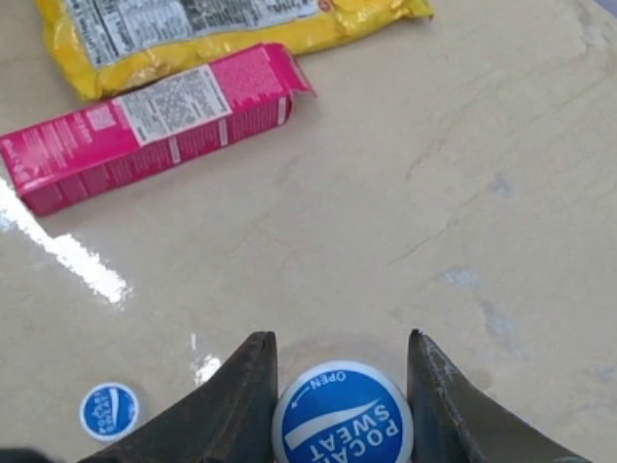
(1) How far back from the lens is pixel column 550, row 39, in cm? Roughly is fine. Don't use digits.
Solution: Forty-five centimetres.
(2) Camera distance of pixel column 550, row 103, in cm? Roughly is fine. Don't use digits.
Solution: Forty-three centimetres.
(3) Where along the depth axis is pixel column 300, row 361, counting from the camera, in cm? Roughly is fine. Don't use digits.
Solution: Thirty-five centimetres.
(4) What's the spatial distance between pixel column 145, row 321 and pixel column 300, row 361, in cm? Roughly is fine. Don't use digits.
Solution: Nine centimetres.
